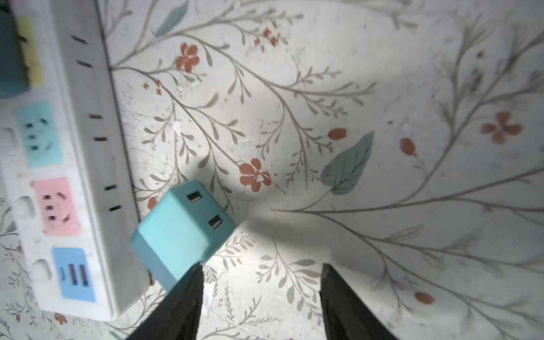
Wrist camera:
Which way should the white power strip slide to reach the nearer side edge of the photo, left or right? left
Suppose a toss meant for the white power strip hit the teal plug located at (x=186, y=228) instead. Did it go wide to the right or left of the target, as seen by the camera? right
Which side should I shove the teal plug from, left or right, so it slides out of the frame across the closer side edge? right
Taking image rows numbered from the top, is the row of the teal plug minus the row of the white power strip positive or negative? positive
